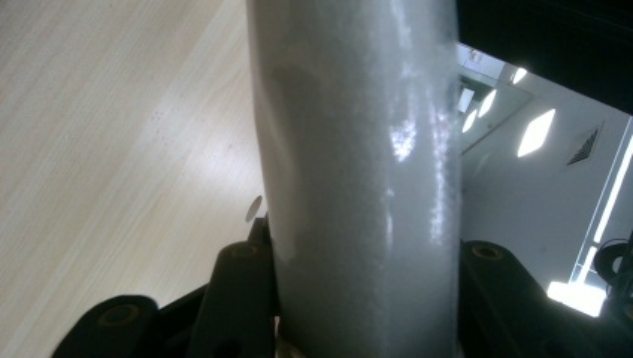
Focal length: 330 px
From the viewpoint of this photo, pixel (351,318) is 64 mm away.
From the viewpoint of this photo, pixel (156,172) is 266 mm away.
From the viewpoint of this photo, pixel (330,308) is 64 mm away.
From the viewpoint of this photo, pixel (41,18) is 143 mm away.
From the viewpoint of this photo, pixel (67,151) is 180 mm away.
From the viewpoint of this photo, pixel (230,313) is 61 mm away.
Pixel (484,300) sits 64 mm from the camera.
